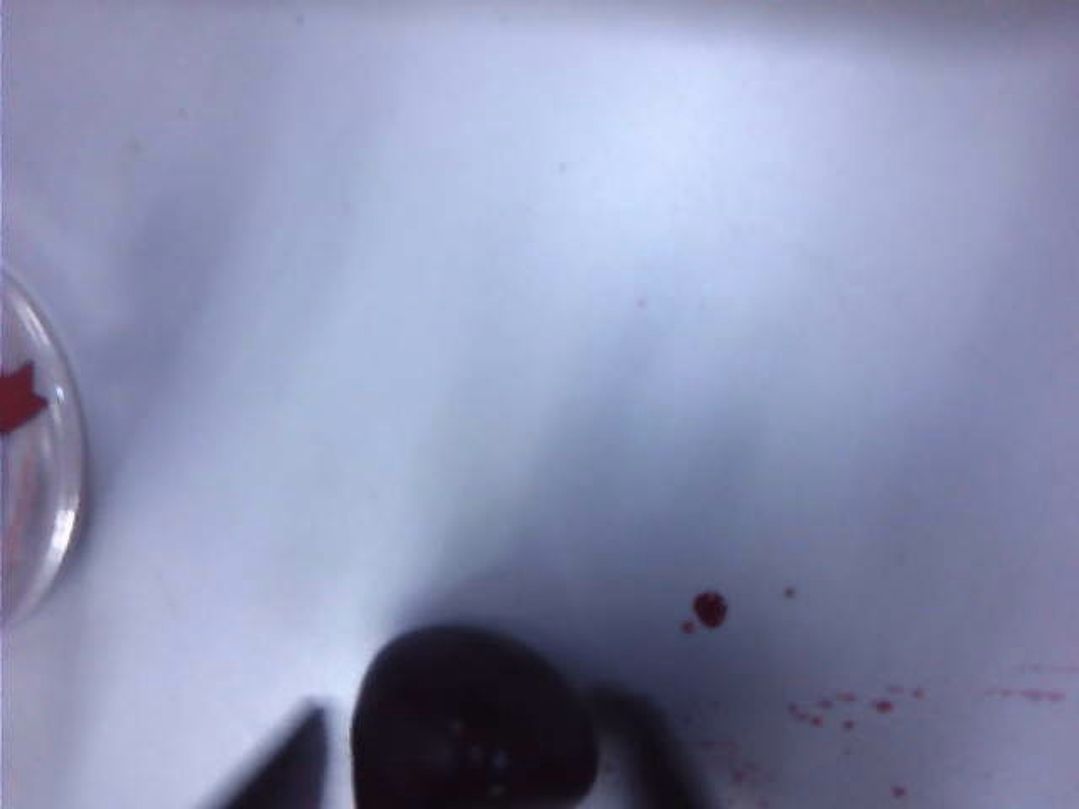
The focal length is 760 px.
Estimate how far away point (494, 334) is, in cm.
11.0
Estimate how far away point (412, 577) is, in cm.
11.4
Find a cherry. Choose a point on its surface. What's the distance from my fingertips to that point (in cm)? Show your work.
Where the fingertips would meet: pixel (477, 700), depth ≈ 9.6 cm
Cherry: pixel (474, 720), depth ≈ 9.0 cm
Forward = object depth - fingertip depth = 9.0 - 9.6 = -0.6 cm
Right of the fingertips ≈ 0.0 cm
Down from the fingertips ≈ 0.0 cm
Straight-line distance = √(forward² + right² + down²) = √((-0.6)² + 0.0² + 0.0²) = 0.6 cm
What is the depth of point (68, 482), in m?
0.122
